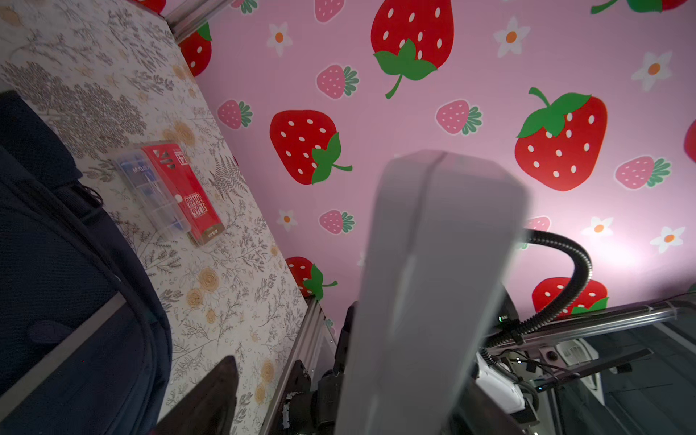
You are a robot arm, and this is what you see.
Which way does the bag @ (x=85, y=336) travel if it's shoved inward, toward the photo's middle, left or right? Right
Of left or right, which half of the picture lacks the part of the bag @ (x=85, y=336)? Right
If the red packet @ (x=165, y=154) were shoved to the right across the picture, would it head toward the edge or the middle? The middle
